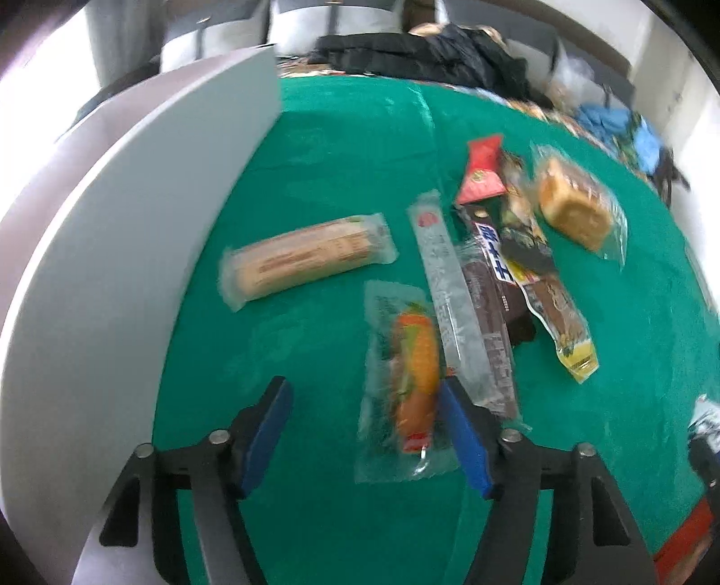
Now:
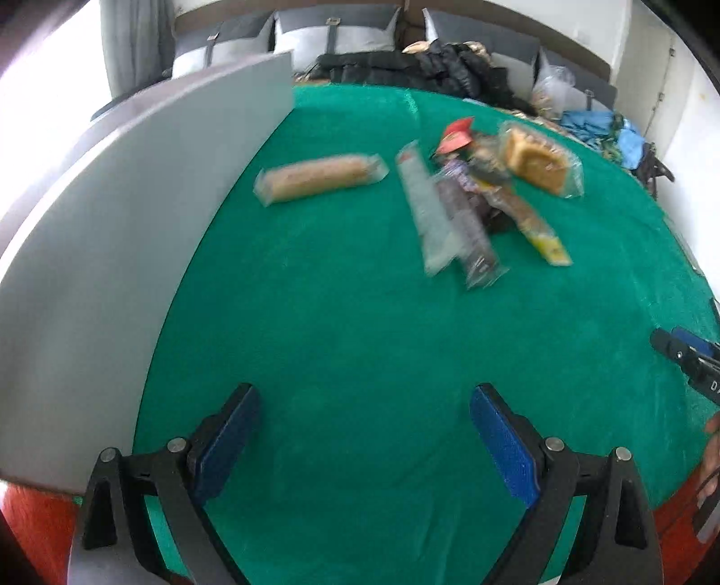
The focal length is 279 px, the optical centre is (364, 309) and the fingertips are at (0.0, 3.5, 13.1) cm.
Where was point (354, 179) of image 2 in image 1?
[355, 260]
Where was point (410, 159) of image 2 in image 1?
[430, 228]
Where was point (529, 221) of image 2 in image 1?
[567, 331]
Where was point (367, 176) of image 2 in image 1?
[373, 256]
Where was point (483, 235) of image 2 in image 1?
[514, 374]
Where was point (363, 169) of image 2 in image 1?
[367, 246]
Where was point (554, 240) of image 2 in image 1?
[587, 344]
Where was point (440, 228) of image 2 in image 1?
[470, 365]
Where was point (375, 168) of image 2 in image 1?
[383, 246]
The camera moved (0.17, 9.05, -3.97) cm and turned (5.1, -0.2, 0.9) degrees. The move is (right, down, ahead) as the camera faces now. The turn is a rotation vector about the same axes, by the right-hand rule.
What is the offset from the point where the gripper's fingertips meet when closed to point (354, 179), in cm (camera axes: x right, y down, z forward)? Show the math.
In image 1: (355, 260)
Lens distortion: too large to triangulate
Depth by eye ≈ 20.3 cm
Right of the camera ≈ -0.8 cm
Down from the camera ≈ -10.3 cm
From the fingertips = (right, down, depth) - fingertips = (-0.8, -10.3, 20.3) - (0.0, 3.5, 13.1) = (-0.8, -13.8, 7.2) cm
Between the fingers? no
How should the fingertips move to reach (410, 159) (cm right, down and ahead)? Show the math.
In image 1: (430, 228)
Lens distortion: too large to triangulate
Depth by eye ≈ 21.5 cm
Right of the camera ≈ 4.0 cm
Down from the camera ≈ -13.0 cm
From the fingertips = (right, down, depth) - fingertips = (4.0, -13.0, 21.5) - (0.0, 3.5, 13.1) = (4.0, -16.5, 8.4) cm
Between the fingers? no
